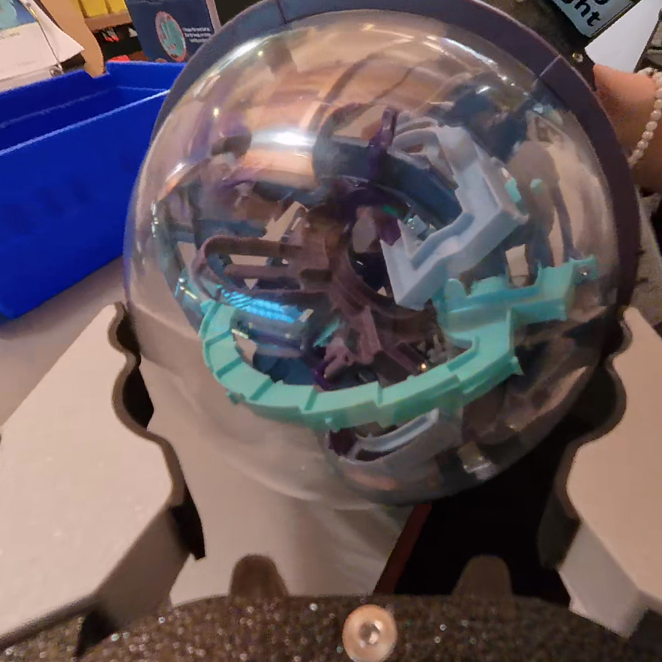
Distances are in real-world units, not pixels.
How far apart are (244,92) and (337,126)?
25 millimetres

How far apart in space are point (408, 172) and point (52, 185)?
31.6 cm

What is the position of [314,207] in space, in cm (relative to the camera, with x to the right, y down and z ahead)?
(-0.3, -2.9, 10.5)

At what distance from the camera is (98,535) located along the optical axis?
0.068m

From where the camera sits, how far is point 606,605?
0.192 ft

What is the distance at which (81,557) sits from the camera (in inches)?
2.56

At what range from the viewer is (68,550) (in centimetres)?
6.6

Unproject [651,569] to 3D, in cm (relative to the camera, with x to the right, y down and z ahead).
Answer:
(4.4, 3.2, 5.6)

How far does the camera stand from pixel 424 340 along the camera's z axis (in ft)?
0.339

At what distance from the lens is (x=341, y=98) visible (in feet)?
0.340

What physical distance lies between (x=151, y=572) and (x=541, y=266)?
98 mm

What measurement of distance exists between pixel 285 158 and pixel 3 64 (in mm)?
537

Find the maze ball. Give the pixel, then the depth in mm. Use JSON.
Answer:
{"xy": [376, 256], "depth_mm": 104}

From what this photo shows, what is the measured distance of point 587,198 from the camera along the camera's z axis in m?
0.103

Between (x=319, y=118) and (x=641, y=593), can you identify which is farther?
(x=319, y=118)

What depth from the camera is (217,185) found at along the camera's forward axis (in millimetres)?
110

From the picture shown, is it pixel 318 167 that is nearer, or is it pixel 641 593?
pixel 641 593
